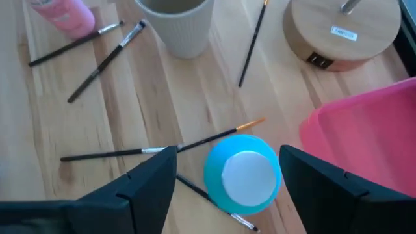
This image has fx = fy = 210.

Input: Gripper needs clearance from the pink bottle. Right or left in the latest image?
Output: right
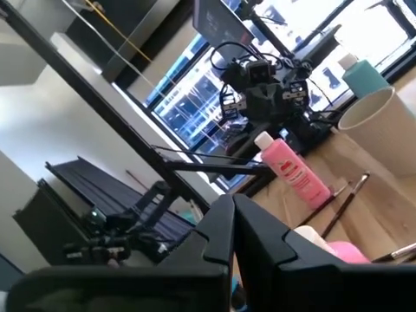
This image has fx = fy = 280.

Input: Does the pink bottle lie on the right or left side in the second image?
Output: right
